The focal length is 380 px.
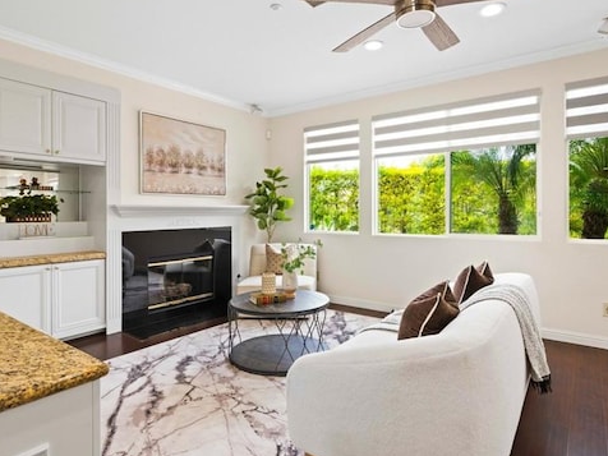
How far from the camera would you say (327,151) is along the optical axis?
5113 millimetres

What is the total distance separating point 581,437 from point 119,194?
4.15 meters

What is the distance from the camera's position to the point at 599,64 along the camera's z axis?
3.33m

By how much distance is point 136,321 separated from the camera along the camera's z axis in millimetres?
4073

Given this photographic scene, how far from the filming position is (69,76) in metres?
3.52

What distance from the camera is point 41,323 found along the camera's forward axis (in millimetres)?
3353

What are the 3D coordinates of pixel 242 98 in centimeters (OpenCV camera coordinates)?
(-81, -170, 497)

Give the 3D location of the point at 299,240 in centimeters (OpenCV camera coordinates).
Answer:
(-6, 18, 538)

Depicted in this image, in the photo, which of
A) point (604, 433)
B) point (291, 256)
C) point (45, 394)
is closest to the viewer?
point (45, 394)

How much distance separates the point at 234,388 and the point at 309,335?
111cm

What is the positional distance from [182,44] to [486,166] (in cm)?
326

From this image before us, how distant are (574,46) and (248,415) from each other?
403 centimetres

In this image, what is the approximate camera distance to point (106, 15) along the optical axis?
2875 mm

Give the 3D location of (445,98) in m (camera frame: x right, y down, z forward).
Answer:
(1.55, -1.42, 4.13)

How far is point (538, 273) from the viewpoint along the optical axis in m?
3.66

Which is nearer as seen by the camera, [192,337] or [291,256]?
[192,337]

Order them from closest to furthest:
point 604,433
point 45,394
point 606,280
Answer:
point 45,394 < point 604,433 < point 606,280

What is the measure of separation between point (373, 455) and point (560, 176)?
10.5 ft

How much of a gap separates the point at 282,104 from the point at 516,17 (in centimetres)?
303

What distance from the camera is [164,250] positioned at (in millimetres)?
4363

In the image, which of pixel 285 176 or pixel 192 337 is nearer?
pixel 192 337

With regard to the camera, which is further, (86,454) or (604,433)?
(604,433)

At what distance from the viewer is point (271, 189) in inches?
204
